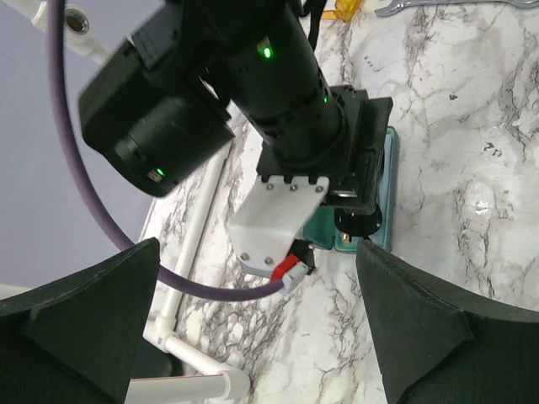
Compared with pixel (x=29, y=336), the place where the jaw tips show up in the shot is higher.
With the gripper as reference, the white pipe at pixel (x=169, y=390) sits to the left.
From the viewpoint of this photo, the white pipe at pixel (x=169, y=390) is 341 mm away.
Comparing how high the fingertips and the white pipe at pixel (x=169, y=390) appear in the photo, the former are higher.
